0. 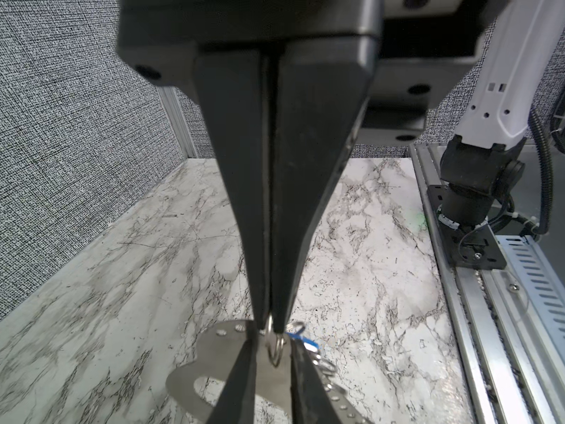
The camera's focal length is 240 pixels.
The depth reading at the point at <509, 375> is 260 mm.
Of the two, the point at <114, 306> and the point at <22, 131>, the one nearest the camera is the point at <114, 306>.
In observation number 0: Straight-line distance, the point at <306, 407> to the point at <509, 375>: 329 mm.
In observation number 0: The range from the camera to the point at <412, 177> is 563 mm.
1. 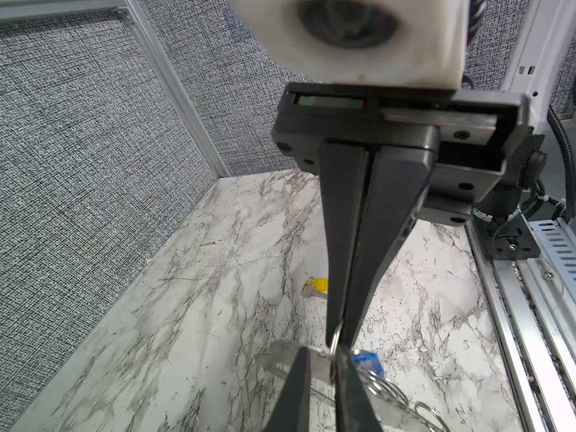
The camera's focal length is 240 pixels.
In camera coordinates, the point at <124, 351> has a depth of 464 mm.
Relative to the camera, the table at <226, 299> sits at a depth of 466 mm.
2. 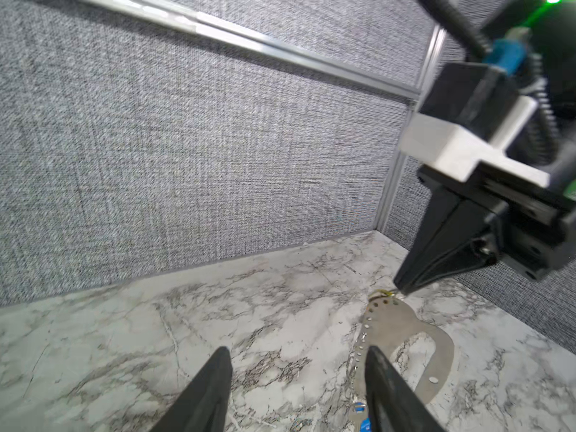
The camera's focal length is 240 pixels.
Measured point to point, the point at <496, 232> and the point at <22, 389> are 563 mm apart.
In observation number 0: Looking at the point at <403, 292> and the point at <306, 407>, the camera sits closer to the point at <306, 407>.
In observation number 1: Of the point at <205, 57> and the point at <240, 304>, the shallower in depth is the point at <240, 304>.
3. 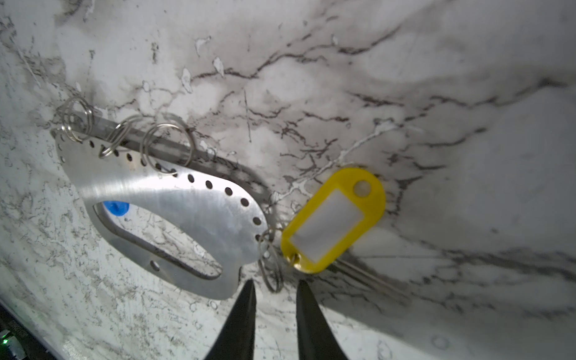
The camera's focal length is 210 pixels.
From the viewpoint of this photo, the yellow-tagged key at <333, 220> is 81 mm away.
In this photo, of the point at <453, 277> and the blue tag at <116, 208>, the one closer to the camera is the point at <453, 277>.
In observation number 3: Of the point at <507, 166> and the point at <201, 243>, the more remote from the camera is the point at <201, 243>.
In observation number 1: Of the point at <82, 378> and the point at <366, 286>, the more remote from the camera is the point at <82, 378>.
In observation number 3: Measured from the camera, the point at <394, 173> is 74 mm away.
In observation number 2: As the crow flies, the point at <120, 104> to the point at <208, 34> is 196 mm.
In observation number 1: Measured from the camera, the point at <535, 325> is 254 mm away.
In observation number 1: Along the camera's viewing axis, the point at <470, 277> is 323 mm out.
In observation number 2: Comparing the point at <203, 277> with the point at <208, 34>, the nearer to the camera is the point at <208, 34>.
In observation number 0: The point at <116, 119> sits 627 mm from the camera.
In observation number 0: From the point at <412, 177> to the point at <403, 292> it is 310 mm.
